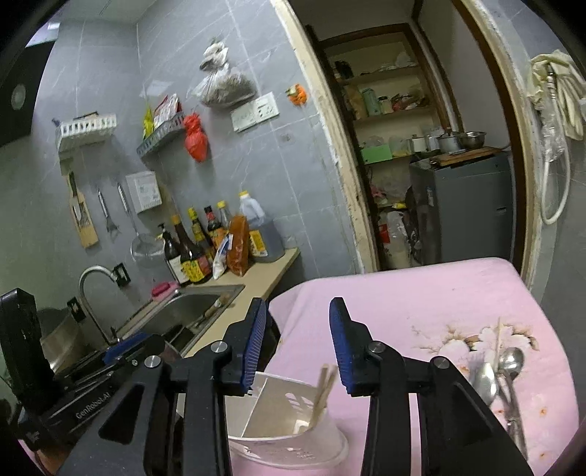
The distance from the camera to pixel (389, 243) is 1.56 meters.
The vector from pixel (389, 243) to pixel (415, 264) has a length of 0.33 meters.
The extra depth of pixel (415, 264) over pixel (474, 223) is 0.76 meters.
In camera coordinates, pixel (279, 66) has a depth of 0.56 meters.
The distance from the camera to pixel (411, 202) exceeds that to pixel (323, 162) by 0.84 meters.
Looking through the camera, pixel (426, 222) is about 1.20 meters away.
